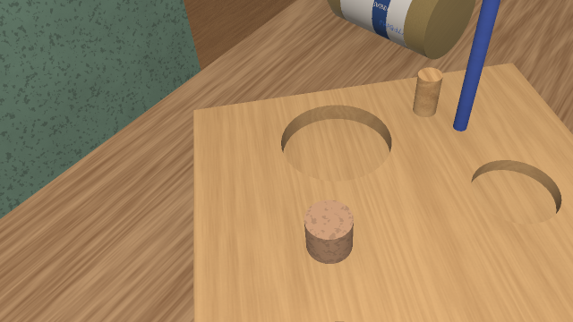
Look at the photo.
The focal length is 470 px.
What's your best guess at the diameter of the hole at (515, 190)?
3.5 centimeters
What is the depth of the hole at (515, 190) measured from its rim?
0.6 centimeters
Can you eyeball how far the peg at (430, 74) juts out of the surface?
2.1 centimeters
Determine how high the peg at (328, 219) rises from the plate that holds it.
1.6 centimeters
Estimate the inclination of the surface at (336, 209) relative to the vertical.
90°
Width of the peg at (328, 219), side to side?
1.8 centimeters
